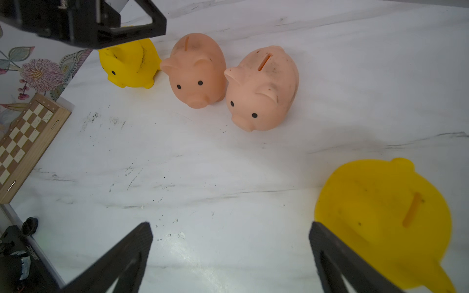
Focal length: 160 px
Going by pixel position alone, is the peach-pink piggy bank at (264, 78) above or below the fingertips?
In the picture, the peach-pink piggy bank at (264, 78) is above the fingertips.
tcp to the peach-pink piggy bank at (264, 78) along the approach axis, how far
About 6.0 inches, forward only.
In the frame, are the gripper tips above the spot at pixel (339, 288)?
Yes.
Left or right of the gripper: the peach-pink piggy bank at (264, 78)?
From what I can see, right.
